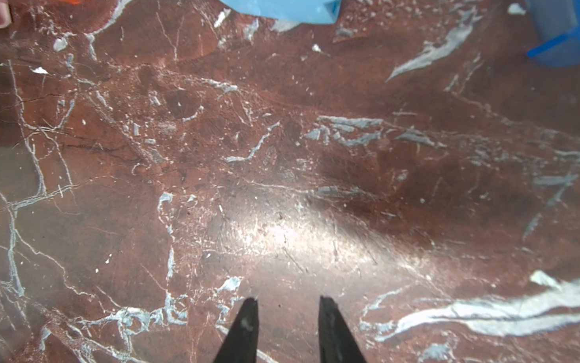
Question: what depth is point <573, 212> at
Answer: Maybe 4.2 inches.

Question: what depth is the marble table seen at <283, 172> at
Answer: Maybe 5.5 inches.

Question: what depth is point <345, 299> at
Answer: Maybe 5.7 inches.

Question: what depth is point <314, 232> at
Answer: Maybe 5.6 inches.

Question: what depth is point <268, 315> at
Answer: Maybe 6.4 inches.

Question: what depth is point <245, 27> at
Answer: Maybe 5.0 inches.

